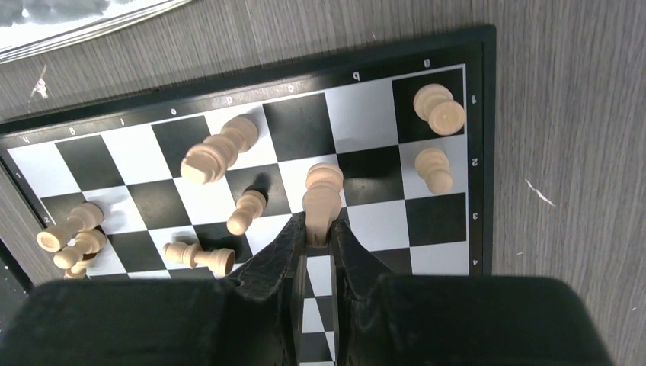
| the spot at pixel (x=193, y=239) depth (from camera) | 20.5 centimeters |
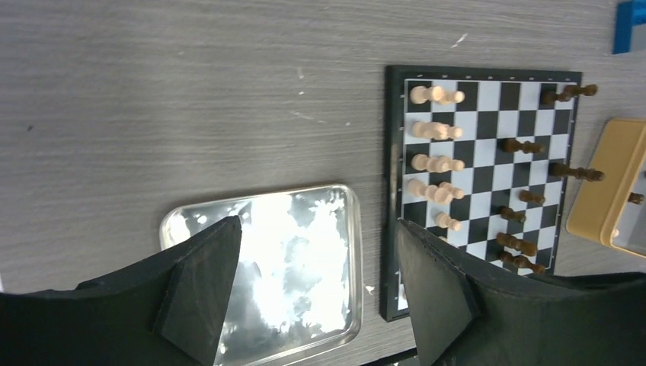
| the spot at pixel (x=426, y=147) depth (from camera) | 34.9 centimeters |
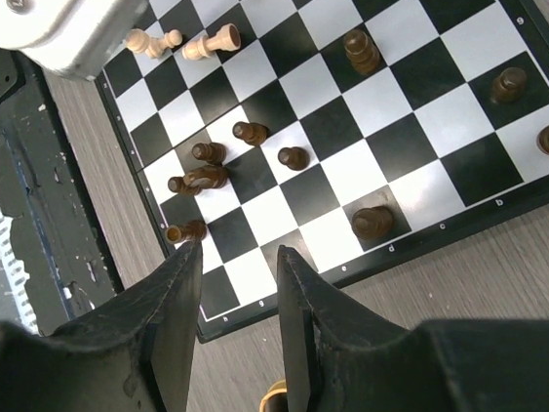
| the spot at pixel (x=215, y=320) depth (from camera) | 30.6 centimeters |
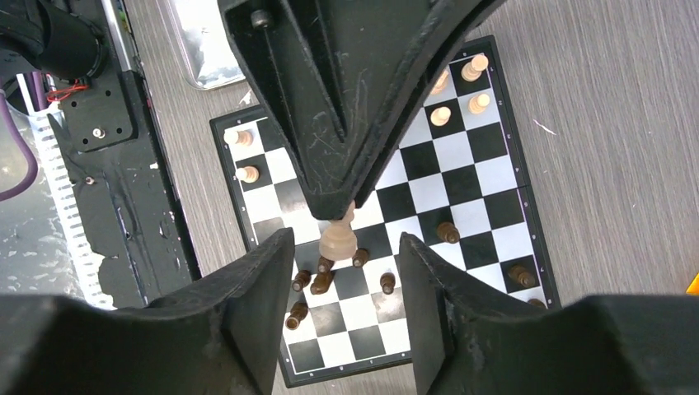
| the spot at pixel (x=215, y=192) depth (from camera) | 37.1 centimeters |
